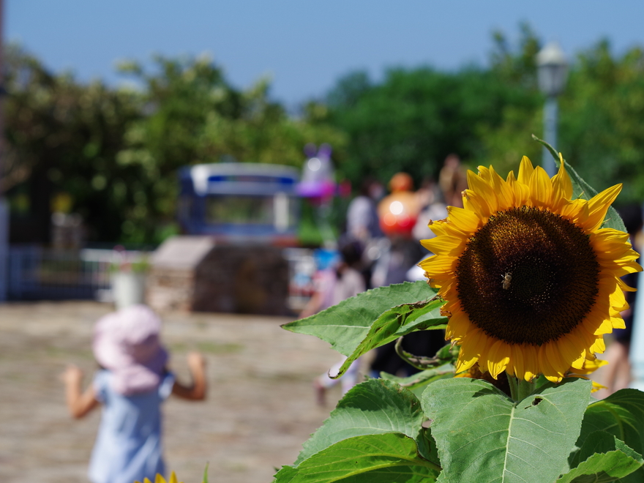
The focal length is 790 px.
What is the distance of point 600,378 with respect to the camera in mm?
8019

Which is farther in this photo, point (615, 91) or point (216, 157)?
point (615, 91)

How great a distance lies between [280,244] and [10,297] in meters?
6.30

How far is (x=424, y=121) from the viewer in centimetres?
5075

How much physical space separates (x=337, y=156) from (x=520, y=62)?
51.8ft

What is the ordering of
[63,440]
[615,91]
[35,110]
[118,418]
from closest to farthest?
[118,418] → [63,440] → [35,110] → [615,91]

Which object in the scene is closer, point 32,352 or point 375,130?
point 32,352

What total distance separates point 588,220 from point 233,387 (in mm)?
8228

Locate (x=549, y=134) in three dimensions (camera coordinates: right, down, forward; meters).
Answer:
(3.50, -1.64, 11.97)

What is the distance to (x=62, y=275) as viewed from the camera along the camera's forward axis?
63.1ft

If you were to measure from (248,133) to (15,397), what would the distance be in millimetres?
24606

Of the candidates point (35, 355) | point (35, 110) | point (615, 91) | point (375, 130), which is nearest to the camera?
point (35, 355)

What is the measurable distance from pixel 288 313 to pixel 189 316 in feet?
8.31

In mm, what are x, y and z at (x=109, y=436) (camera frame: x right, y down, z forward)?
(-976, 896, 3639)

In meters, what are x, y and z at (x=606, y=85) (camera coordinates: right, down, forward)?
(14.12, -7.76, 38.70)

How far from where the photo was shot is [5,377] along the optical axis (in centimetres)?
907

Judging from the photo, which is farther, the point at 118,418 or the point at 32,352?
the point at 32,352

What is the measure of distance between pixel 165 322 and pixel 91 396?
10.6 m

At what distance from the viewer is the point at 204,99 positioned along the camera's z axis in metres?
32.6

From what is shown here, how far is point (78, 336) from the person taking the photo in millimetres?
12593

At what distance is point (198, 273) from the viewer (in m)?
15.6

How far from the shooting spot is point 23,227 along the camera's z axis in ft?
83.6

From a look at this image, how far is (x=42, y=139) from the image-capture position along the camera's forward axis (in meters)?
25.8
